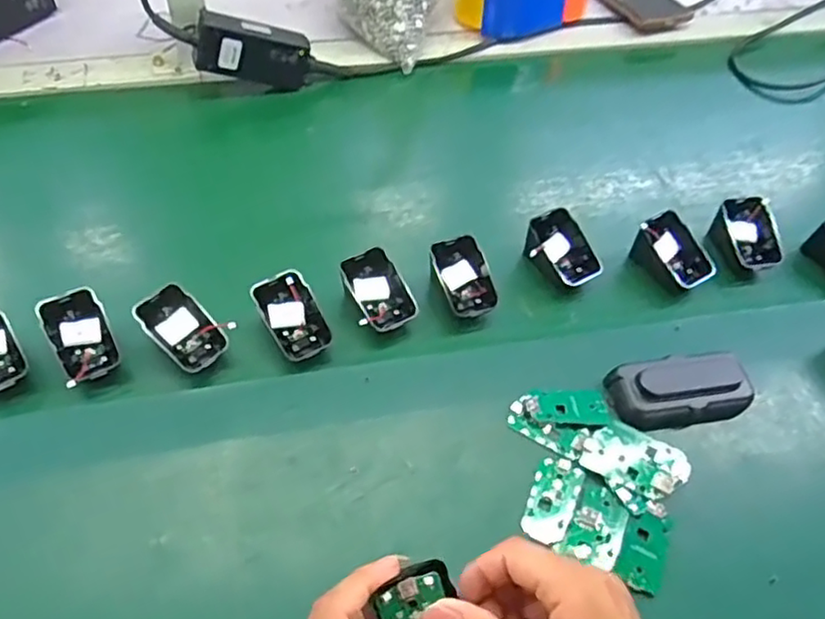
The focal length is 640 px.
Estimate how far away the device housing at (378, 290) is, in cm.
53.5
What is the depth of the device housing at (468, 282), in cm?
54.1
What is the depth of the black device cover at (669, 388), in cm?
49.7
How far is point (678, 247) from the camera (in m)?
0.547
